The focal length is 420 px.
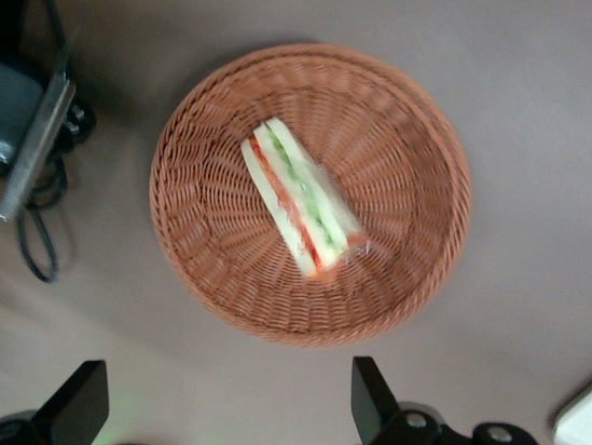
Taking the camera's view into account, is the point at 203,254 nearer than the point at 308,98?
No

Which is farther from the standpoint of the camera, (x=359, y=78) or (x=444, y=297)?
(x=444, y=297)

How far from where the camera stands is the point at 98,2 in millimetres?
383

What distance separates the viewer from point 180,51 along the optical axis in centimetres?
39.2

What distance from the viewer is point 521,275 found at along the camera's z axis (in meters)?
0.443

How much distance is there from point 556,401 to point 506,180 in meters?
0.287

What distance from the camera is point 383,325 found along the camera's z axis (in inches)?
16.68

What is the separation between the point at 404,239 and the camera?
425 mm

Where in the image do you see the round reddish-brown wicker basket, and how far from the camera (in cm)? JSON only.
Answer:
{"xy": [413, 272], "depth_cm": 41.7}

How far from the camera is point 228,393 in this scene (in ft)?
1.791

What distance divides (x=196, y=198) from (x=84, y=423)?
0.321 m

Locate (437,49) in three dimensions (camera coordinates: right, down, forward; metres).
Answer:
(0.125, -0.153, 0.371)

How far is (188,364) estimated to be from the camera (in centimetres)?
53.4

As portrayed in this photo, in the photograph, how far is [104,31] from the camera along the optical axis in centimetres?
39.2

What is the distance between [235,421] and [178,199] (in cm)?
33.3

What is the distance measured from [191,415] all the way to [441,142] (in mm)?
475

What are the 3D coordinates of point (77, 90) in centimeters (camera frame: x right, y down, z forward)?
(-22.1, -13.3, 41.5)

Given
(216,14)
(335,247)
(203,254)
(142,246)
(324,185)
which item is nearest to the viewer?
(335,247)
